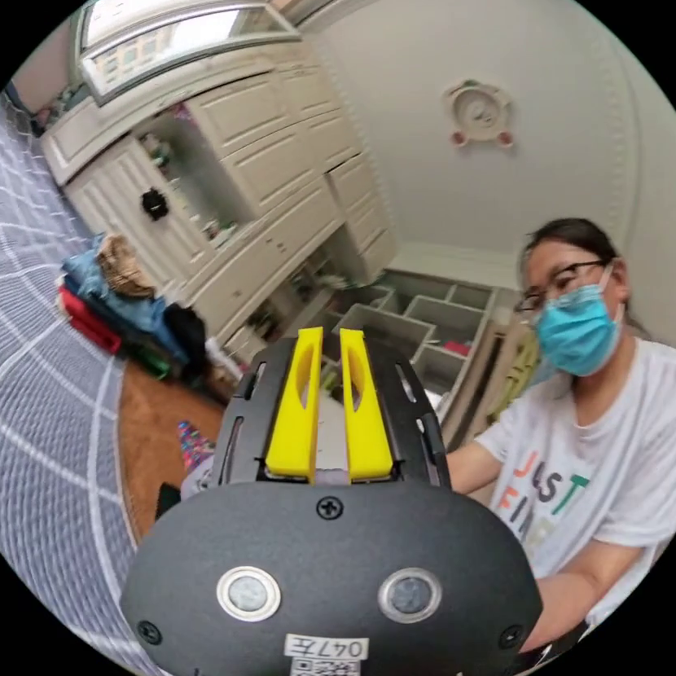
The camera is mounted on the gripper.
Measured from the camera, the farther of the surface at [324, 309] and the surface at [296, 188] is the surface at [324, 309].
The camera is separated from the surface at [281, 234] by 247 cm.
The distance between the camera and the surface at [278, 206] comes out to 229 cm.
